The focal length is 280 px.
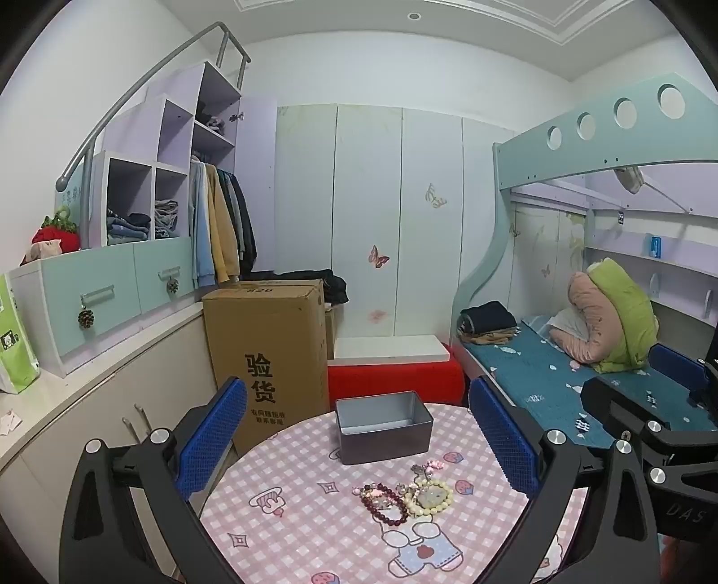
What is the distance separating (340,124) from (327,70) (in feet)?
1.499

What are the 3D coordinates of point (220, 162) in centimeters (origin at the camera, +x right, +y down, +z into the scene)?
(-86.0, -84.7, 139.3)

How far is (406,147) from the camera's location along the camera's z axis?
1512 millimetres

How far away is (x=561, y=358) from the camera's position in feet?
4.058

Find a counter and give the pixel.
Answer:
(112,360)

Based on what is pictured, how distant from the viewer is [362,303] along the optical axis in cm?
174.2

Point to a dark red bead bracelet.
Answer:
(387, 506)

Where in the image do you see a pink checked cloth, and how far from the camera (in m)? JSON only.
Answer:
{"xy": [292, 530], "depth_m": 0.254}

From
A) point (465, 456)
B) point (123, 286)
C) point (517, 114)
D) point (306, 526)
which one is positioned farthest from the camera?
point (517, 114)

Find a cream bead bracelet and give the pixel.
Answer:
(430, 494)

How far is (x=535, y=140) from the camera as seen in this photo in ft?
3.416

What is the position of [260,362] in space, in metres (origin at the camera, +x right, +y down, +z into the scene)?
(-0.391, 0.239, 1.012)

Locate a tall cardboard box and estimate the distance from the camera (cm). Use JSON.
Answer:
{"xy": [269, 351], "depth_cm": 99.9}

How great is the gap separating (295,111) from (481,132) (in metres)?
1.223

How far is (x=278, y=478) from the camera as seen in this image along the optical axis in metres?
0.344

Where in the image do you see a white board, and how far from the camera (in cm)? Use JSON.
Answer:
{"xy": [390, 350], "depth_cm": 158.4}

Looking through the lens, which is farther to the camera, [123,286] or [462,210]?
[462,210]

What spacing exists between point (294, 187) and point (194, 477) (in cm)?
169.9

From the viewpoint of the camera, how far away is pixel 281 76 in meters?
1.348

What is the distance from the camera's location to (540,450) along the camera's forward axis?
6.0cm

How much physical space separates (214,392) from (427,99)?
6.753 feet

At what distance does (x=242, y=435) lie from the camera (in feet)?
3.620

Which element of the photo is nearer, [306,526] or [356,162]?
[306,526]
